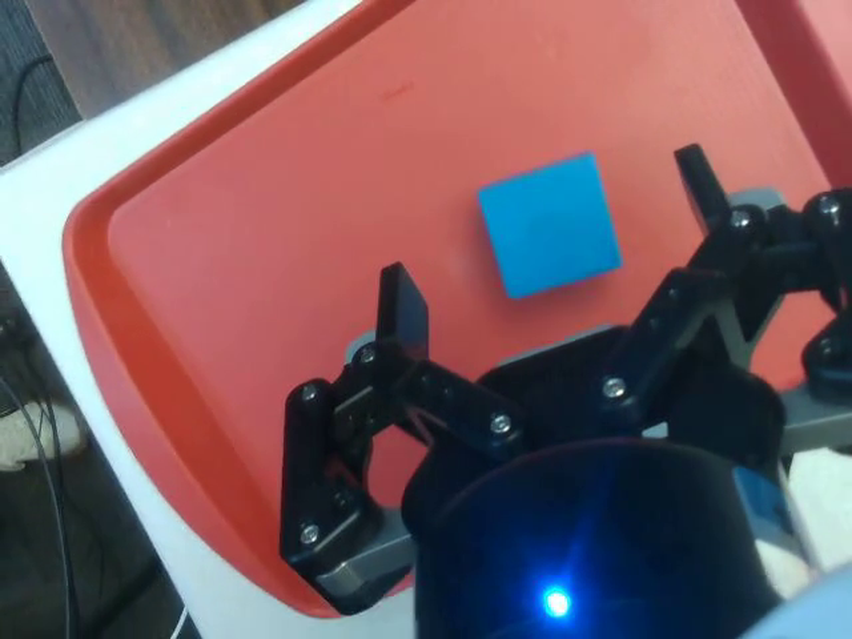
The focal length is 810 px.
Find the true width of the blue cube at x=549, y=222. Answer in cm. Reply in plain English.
Side to side, the width of the blue cube at x=549, y=222 is about 5.1 centimetres.
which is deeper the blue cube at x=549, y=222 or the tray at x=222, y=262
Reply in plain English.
Comparing the blue cube at x=549, y=222 with the tray at x=222, y=262, the object at greater depth is the tray.
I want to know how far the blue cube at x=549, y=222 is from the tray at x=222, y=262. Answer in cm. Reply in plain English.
The real-world distance between the blue cube at x=549, y=222 and the tray at x=222, y=262 is approximately 17.2 centimetres.
